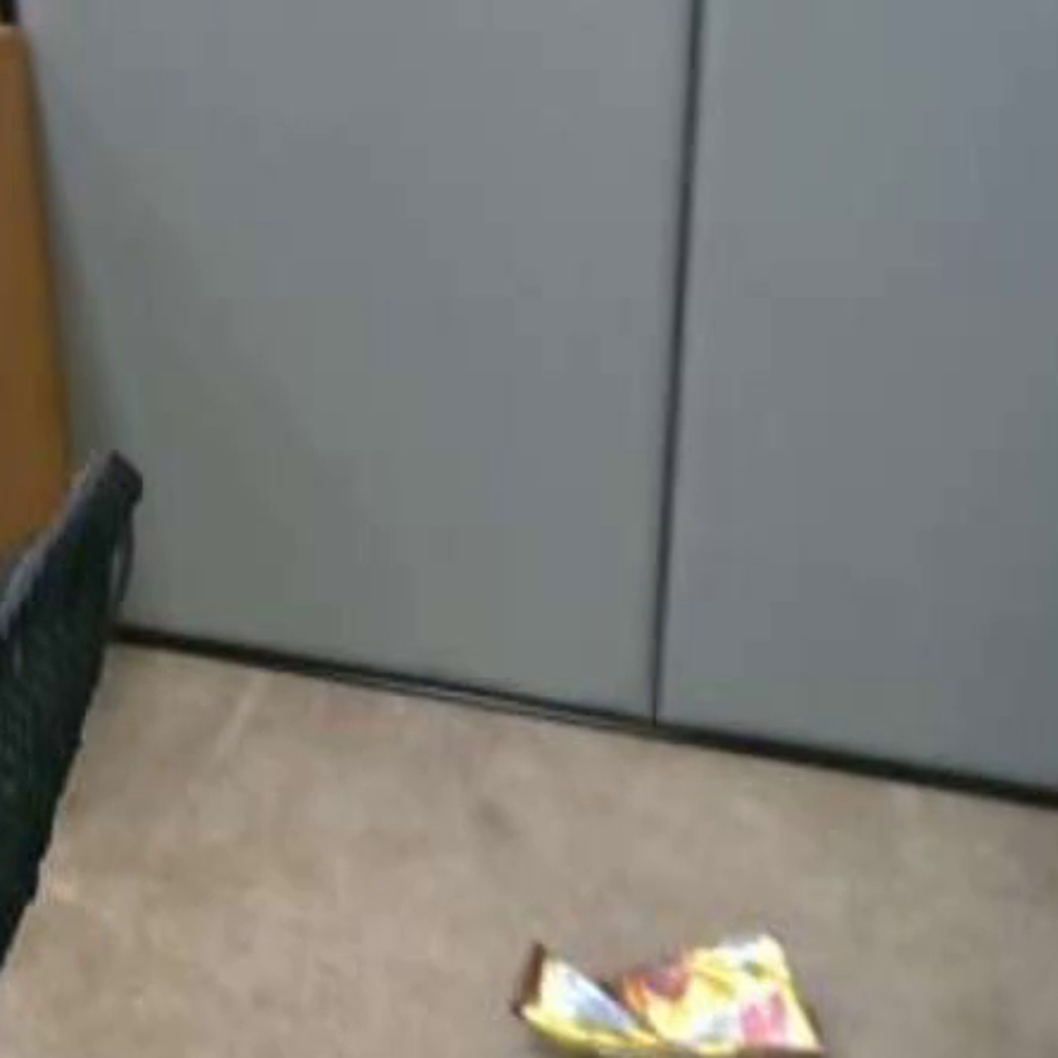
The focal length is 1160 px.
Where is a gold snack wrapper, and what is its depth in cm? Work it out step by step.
Location: (721, 1004)
Opposite edges: (514, 1007), (799, 998)
Apparent span = √((799 − 514)² + (1007 − 998)²) = 285 px
Physical span ≈ 18.8 cm
Depth = focal length × physical span ÷ apparent span = 1160 × 18.8 ÷ 285 = 76.5 cm
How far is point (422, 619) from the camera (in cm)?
104.8
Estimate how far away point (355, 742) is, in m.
1.008
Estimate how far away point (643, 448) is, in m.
0.953
